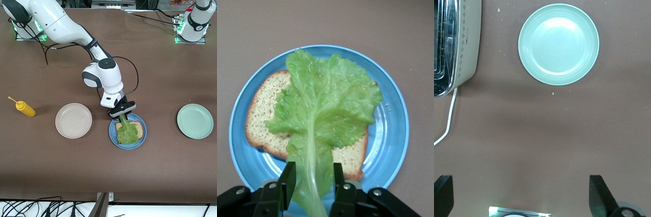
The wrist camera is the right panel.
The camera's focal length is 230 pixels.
1. Tell me how far it is between the pale mint-green plate at column 558, row 44 and the toaster at column 466, row 24. Measure in centimeters. Just the number.
23.4
2. Which object lies further away from the lens, the pale mint-green plate at column 558, row 44 or the toaster at column 466, row 24?
pale mint-green plate
3. will need to grip the pale mint-green plate at column 558, row 44, how wide is it
Measure in centimeters. Just the number.
20.2
